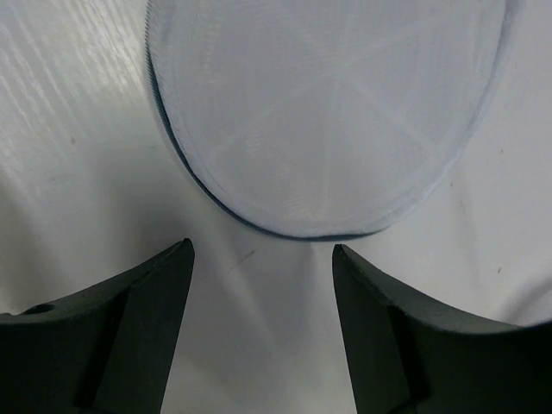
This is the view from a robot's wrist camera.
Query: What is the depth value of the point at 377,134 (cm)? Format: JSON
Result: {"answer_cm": 16.3}
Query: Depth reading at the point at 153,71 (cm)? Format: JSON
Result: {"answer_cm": 13.1}
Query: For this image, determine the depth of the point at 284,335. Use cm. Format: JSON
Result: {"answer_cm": 18.5}
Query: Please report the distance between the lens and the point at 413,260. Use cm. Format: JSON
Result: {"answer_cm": 21.4}
